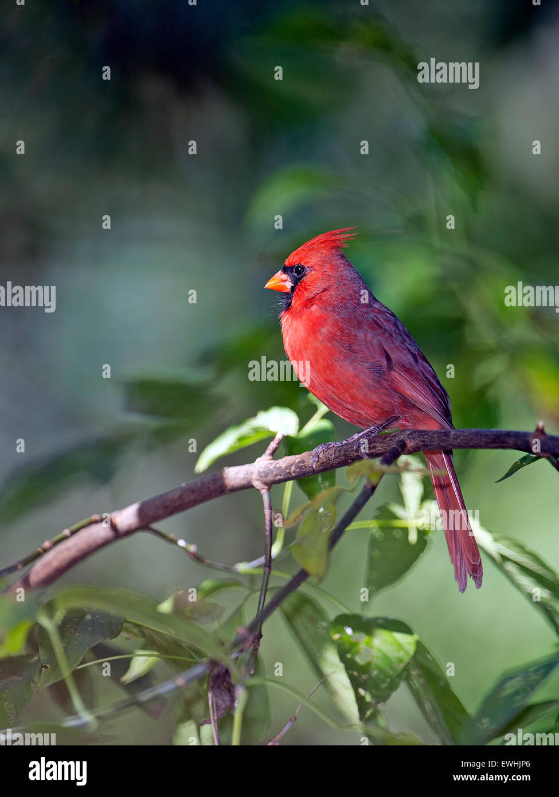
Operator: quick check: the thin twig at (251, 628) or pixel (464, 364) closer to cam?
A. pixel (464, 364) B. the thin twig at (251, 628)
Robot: B.
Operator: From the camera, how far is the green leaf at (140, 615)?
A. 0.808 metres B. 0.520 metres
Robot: B.
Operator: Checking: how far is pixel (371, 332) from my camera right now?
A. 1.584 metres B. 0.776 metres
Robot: B.
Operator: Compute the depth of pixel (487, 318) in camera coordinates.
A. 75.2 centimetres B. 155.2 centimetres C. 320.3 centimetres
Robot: A.
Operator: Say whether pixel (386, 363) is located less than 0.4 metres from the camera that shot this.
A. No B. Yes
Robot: A.
